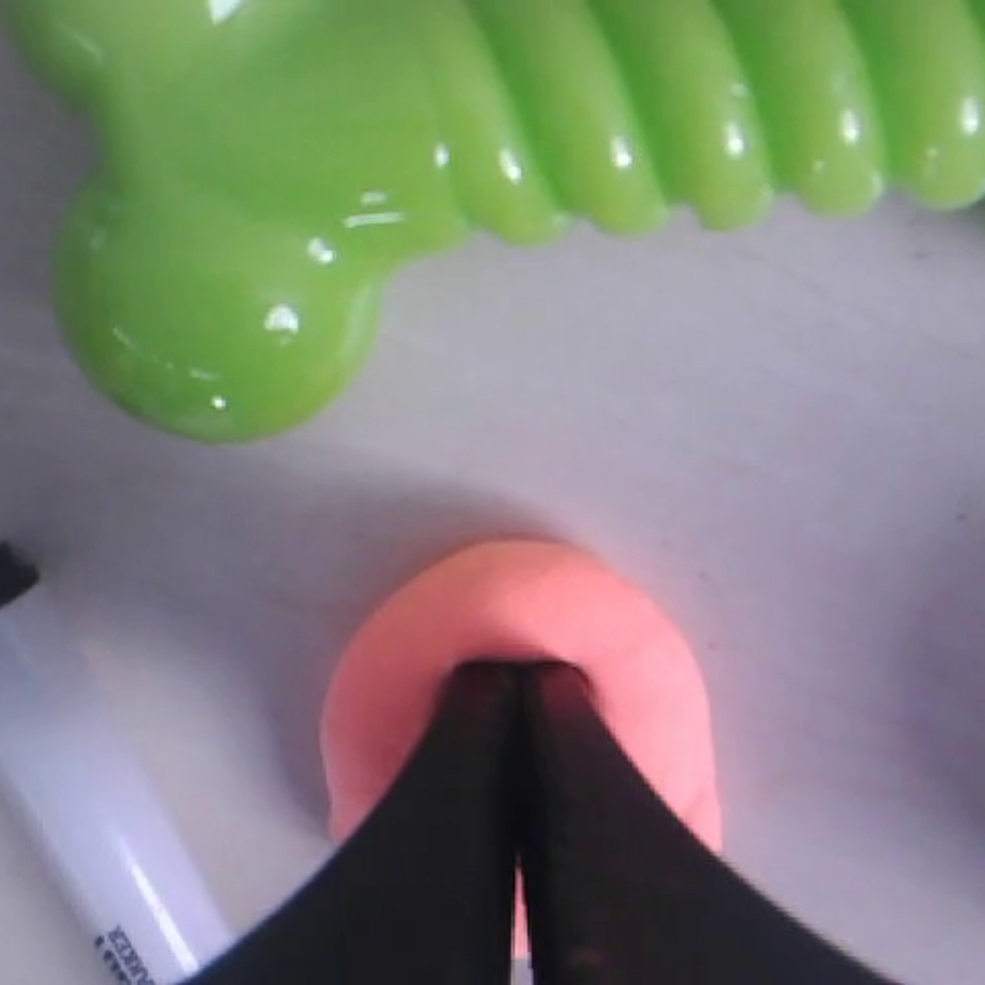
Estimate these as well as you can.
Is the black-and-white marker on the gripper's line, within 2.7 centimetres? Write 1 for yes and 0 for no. 0
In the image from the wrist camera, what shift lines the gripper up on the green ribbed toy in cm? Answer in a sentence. For a straight-on approach to the green ribbed toy, shift the end effector 0.0 centimetres to the right and 6.9 centimetres up.
